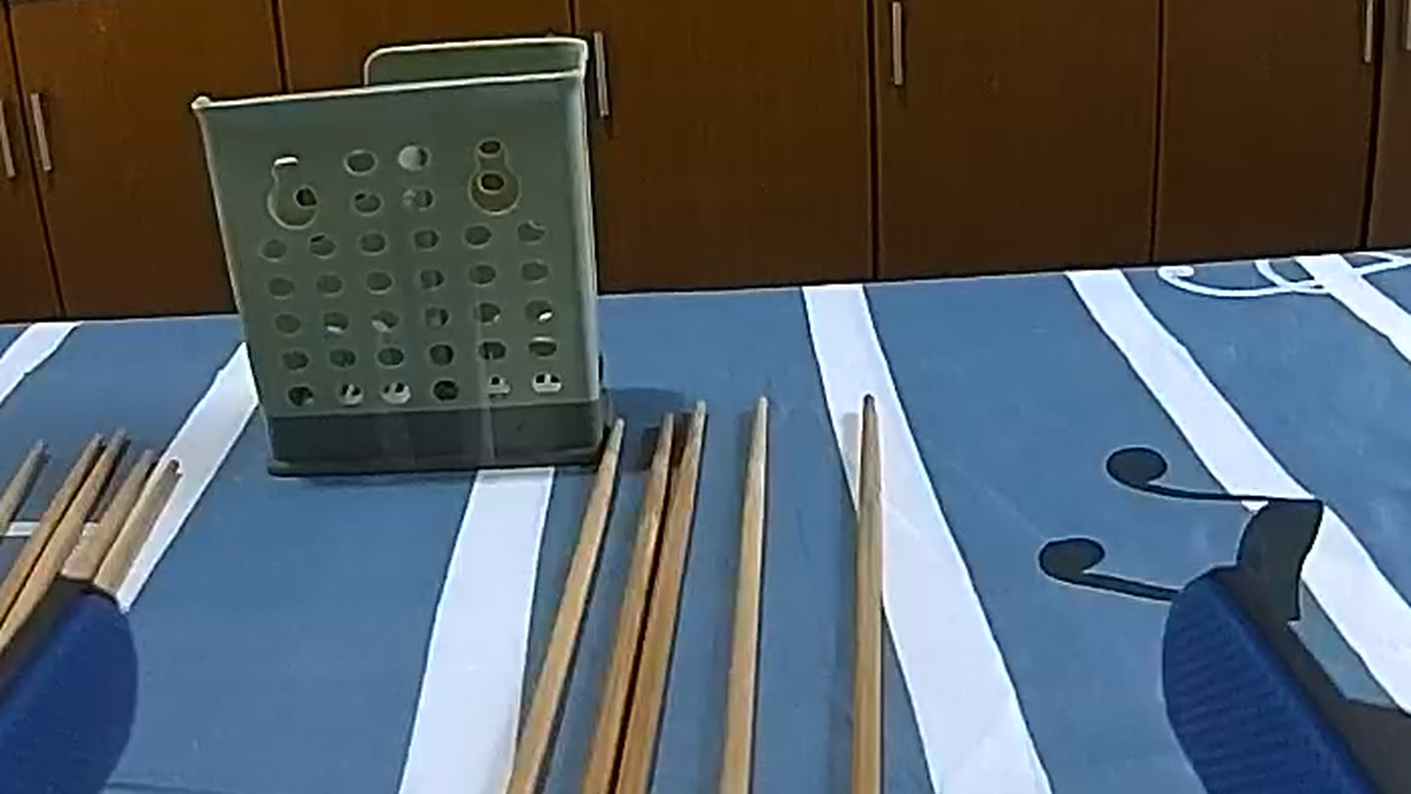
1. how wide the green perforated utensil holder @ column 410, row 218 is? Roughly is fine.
Approximately 129 mm.
